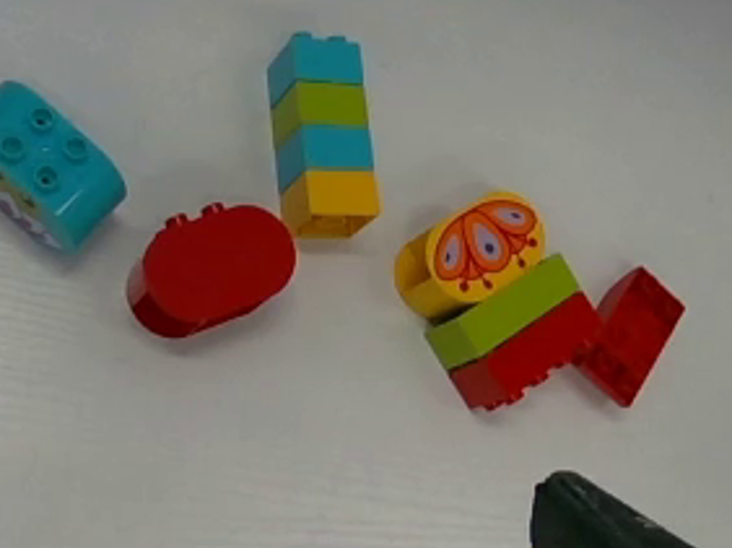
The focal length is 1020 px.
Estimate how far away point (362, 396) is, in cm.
43.3
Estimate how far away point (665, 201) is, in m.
0.514
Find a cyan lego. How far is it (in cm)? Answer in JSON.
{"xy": [16, 149], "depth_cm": 36.1}
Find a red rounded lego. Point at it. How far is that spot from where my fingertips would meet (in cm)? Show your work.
Where the fingertips would meet: pixel (252, 489), depth ≈ 14.9 cm
Red rounded lego: pixel (216, 266), depth ≈ 38.6 cm
Forward = object depth - fingertip depth = 38.6 - 14.9 = 23.7 cm
Right of the fingertips ≈ -2.2 cm
Down from the fingertips ≈ -5.8 cm
Straight-line distance = sqrt(forward^2 + right^2 + down^2) = sqrt(23.7^2 + (-2.2)^2 + (-5.8)^2) = 24.5 cm
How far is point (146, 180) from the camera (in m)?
0.417
